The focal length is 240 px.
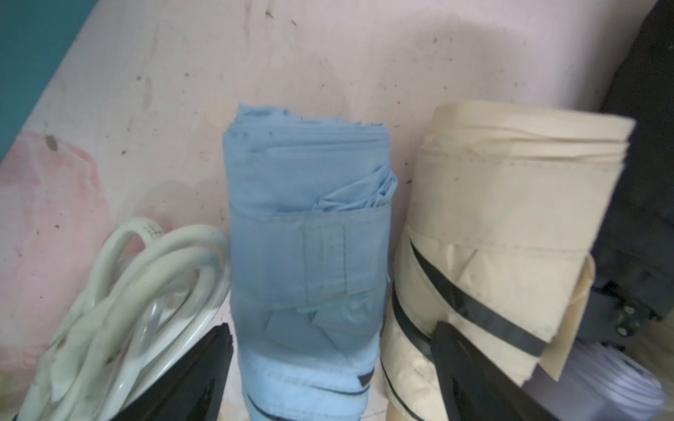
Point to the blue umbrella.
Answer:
(306, 218)

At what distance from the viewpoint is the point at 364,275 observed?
7.9cm

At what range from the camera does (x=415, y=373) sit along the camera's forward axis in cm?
10.0

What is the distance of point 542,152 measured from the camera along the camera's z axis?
0.07 meters

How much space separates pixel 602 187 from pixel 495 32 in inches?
3.06

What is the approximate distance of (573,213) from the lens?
2.92 inches

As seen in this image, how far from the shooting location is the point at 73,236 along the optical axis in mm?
101

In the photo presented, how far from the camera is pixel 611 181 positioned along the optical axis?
0.236ft

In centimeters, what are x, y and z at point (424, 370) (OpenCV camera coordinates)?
(3.8, 6.4, 9.8)

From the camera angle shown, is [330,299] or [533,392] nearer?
[330,299]

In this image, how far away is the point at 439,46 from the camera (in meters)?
0.11

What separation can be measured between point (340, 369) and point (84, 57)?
14.8 centimetres

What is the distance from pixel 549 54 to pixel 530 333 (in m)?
0.12

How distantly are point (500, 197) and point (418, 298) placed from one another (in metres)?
0.04

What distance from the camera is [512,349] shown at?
87mm

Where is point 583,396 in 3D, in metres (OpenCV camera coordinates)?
(0.108, 0.077, 0.101)

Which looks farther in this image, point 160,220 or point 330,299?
point 160,220
